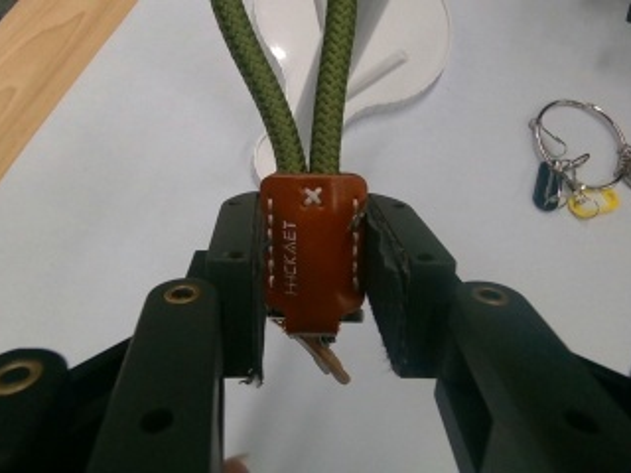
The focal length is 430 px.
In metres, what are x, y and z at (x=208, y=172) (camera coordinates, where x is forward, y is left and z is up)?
(0.302, 0.078, 0.046)

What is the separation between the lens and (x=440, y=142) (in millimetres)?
353

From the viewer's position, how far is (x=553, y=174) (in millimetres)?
364

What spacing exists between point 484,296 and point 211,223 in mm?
239

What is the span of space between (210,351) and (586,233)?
1.262 feet

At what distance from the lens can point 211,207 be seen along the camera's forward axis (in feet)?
0.975

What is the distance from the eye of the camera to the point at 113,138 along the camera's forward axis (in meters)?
0.292

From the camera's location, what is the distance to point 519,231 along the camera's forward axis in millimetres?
350

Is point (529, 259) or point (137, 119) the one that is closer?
point (137, 119)

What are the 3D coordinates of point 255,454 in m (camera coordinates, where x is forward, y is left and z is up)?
(0.266, 0.038, -0.138)

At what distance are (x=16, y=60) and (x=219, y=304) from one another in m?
0.348

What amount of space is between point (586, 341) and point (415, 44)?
27.0 cm

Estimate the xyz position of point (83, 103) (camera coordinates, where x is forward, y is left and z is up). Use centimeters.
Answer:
(29.3, 16.6, 9.6)

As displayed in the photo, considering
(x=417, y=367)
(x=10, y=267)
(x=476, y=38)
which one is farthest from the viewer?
(x=476, y=38)

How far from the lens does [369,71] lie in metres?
0.339

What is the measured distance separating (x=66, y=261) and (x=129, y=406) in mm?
256

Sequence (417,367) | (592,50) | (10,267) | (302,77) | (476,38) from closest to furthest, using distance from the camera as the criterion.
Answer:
(417,367)
(10,267)
(302,77)
(476,38)
(592,50)

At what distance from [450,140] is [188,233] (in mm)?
222

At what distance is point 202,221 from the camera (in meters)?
0.293

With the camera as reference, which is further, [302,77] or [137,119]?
[302,77]

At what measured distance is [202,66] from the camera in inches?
12.65

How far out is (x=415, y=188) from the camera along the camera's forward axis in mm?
338

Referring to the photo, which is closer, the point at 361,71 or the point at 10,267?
the point at 10,267
